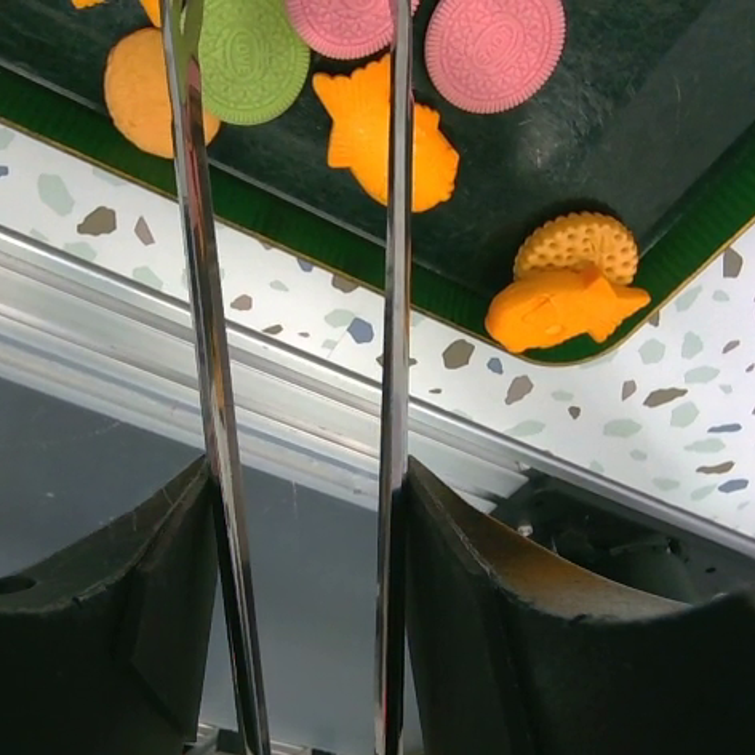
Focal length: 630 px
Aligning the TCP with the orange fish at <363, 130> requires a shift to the right.
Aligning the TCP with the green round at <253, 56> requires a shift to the left.
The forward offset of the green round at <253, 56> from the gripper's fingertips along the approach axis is 14 centimetres.
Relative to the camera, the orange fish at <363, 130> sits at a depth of 22 centimetres.
